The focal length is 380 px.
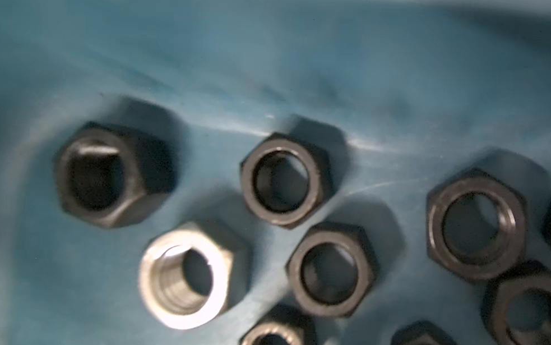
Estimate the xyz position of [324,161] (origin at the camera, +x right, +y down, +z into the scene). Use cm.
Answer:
(1.3, -0.3, 9.8)

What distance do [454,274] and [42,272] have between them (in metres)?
0.117

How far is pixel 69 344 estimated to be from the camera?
5.09 inches

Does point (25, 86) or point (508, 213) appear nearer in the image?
point (508, 213)

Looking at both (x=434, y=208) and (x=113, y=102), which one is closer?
(x=434, y=208)

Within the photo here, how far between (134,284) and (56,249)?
24 mm

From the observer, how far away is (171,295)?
0.108 metres

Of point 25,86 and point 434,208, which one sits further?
point 25,86

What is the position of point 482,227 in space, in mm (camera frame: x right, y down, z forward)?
(52, 13, 85)

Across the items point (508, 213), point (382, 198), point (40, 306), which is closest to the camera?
point (508, 213)

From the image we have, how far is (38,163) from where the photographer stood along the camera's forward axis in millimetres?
127

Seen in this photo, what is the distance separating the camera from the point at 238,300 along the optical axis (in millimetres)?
109

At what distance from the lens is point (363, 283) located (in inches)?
3.44

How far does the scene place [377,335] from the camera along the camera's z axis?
0.100m

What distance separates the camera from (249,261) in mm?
110

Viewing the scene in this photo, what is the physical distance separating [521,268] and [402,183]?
36 millimetres

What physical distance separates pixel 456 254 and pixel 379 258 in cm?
2.2

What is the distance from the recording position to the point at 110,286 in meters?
0.125

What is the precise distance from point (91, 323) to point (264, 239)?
0.057 metres

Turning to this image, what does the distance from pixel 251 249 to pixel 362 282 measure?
3.6cm

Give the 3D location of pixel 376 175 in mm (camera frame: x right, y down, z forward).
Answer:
(28, 1, 100)

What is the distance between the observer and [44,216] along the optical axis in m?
0.129

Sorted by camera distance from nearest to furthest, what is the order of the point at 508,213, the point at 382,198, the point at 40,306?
1. the point at 508,213
2. the point at 382,198
3. the point at 40,306
